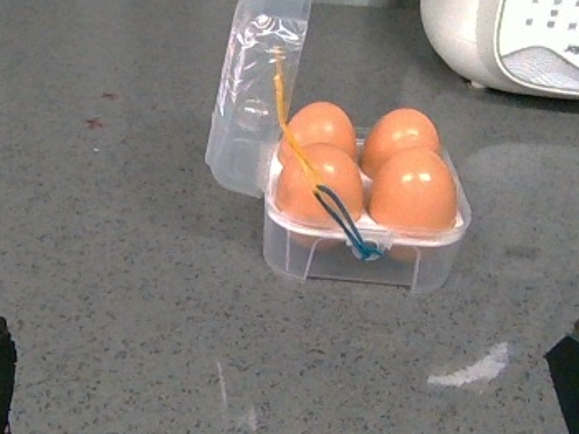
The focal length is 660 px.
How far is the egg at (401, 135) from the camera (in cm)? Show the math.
True span ≈ 3.8 cm
Edges: (362, 151), (432, 124)
Span in the image = √((432 - 362)² + (151 - 124)²) = 75 px
Depth = focal length · true span / span in the image = 660 · 3.8 / 75 = 33.4 cm
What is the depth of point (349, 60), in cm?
60.3
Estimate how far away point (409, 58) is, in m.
0.614
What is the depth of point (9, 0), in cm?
71.4
